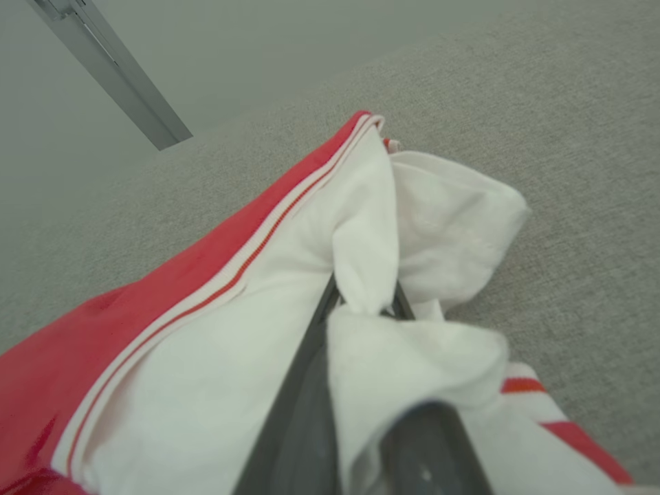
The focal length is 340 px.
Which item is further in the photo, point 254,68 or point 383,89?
point 254,68

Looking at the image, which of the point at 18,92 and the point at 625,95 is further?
the point at 18,92

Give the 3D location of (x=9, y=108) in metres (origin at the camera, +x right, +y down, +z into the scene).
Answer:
(-0.510, -0.221, 0.545)

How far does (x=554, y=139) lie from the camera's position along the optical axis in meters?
0.154

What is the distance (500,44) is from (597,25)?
6.0 cm

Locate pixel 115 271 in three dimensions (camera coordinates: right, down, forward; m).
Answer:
(-0.127, 0.014, 0.206)

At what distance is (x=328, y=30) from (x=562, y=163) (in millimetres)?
491

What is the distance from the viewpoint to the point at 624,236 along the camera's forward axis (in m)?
0.116

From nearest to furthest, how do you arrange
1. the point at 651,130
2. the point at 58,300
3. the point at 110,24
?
the point at 651,130 → the point at 58,300 → the point at 110,24

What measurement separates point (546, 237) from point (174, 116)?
62.2 centimetres

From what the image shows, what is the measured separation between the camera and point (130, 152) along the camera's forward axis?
631mm

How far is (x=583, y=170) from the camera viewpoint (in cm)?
13.8

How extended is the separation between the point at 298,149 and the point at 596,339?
0.184 m

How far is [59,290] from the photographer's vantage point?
8.56 inches

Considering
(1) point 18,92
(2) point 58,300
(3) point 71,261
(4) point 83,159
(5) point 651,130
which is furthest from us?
(4) point 83,159

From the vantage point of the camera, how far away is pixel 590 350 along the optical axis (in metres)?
0.100

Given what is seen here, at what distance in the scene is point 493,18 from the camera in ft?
0.824

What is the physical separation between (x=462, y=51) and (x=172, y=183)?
9.06 inches

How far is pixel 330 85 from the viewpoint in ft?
0.887

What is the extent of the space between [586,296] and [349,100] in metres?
0.194

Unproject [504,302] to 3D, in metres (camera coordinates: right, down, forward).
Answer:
(0.062, 0.020, 0.117)

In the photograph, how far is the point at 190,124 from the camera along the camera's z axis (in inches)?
23.87

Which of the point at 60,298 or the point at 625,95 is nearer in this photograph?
the point at 625,95
